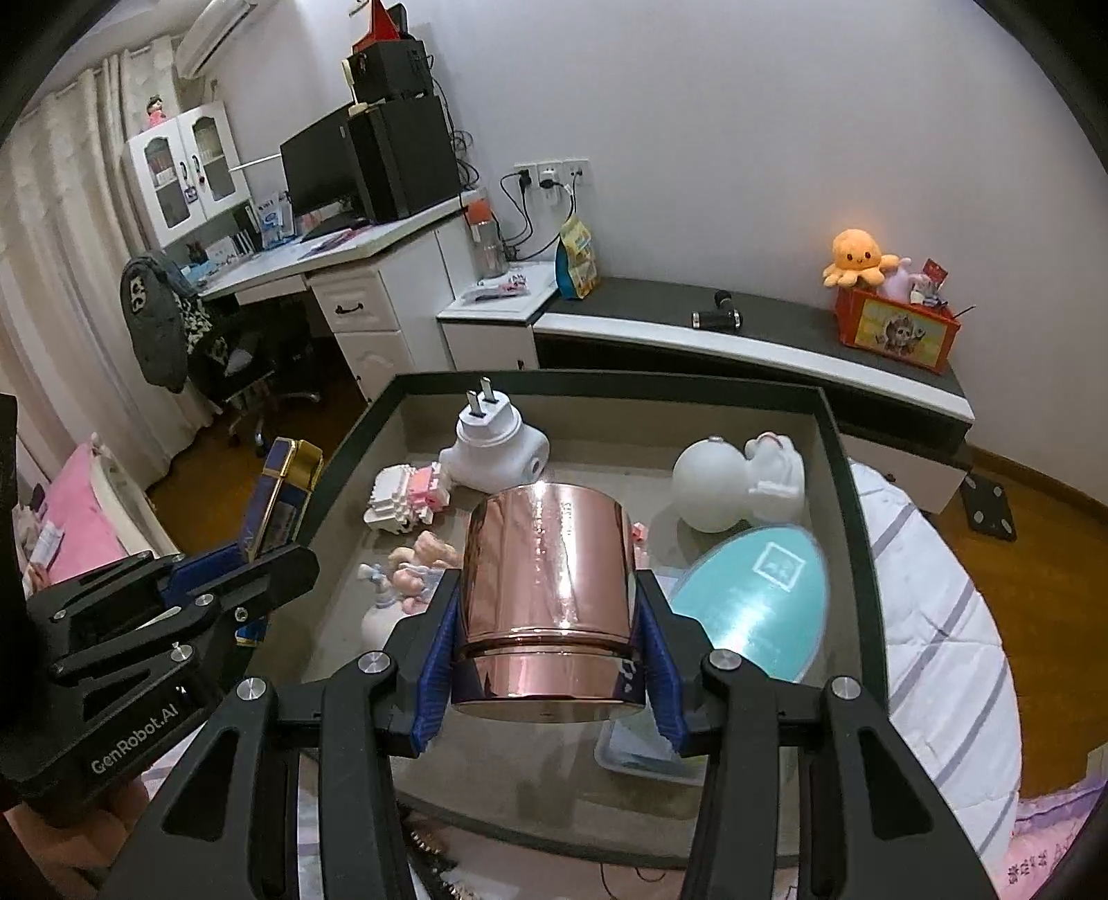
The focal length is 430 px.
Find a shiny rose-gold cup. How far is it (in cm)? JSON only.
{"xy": [544, 645], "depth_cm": 8.1}
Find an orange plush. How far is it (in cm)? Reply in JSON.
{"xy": [856, 254], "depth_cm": 70.5}
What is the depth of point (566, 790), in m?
0.143
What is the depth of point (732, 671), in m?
0.069
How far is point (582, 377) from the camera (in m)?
0.249
